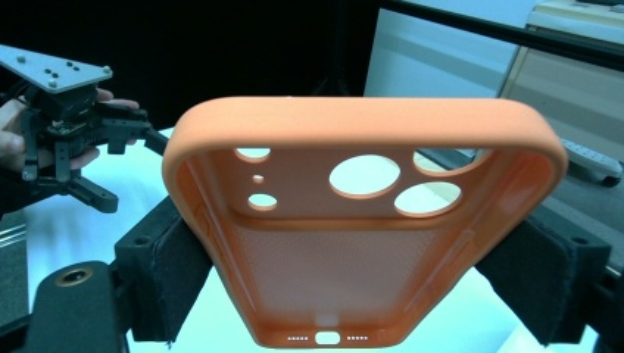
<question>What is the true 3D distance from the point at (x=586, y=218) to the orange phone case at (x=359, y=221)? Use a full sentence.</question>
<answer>A string stretched from the point at (x=586, y=218) to the orange phone case at (x=359, y=221) would measure 171.3 centimetres.</answer>
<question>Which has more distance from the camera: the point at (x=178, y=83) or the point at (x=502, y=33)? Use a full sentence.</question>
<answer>Comparing the point at (x=502, y=33) with the point at (x=178, y=83), the object at greater depth is the point at (x=178, y=83).</answer>
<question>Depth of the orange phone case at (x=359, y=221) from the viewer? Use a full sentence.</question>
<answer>In camera coordinates, the orange phone case at (x=359, y=221) has a depth of 8.1 centimetres.</answer>
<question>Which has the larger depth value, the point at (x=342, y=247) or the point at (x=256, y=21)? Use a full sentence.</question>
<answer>As for the point at (x=342, y=247) and the point at (x=256, y=21), the farther away is the point at (x=256, y=21).</answer>
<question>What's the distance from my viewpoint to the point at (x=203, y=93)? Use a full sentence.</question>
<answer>The camera is separated from the point at (x=203, y=93) by 122.0 centimetres.</answer>
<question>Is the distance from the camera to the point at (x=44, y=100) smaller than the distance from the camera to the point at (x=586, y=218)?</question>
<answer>Yes.</answer>
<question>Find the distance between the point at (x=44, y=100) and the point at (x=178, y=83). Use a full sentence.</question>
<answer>As the crow flies, the point at (x=44, y=100) to the point at (x=178, y=83) is 92.0 centimetres.</answer>
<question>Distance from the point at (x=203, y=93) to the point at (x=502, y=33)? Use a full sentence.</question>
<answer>The direct distance between the point at (x=502, y=33) and the point at (x=203, y=93) works out to 103.1 centimetres.</answer>
